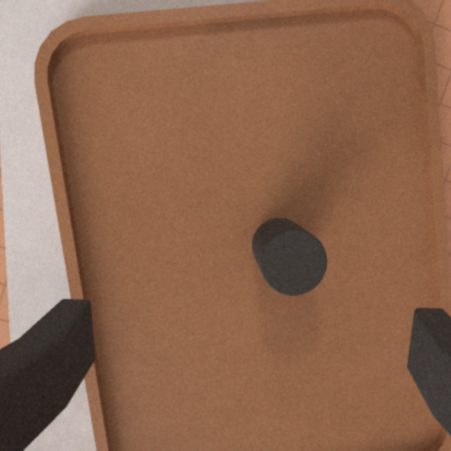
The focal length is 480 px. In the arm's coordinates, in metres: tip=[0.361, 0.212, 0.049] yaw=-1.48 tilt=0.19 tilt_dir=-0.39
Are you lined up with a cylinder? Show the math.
Cylinder: at (288, 256)
Where the gripper would land: (236, 264)
Error right in the picture ≈ 0.020 m
Error up in the picture ≈ 0.014 m
Picture right, in the arm's axes = (cos(yaw), sin(yaw)) = (cos(-1.48), sin(-1.48)) = (0.091, -0.996)
Picture up, in the arm's axes = (-sin(yaw), cos(yaw)) = (0.996, 0.091)
Move = error right × picture right + error up × picture up = 0.020 × (0.091, -0.996) + 0.014 × (0.996, 0.091) = (0.016, -0.019) m
New position = tip + move = (0.361, 0.212) + (0.016, -0.019) = (0.377, 0.193) m
Distance to move = √(0.016² + (-0.019)²) = 0.025 m
Lined up (within 0.02 m)? 0.025 ≥ 0.02, so no
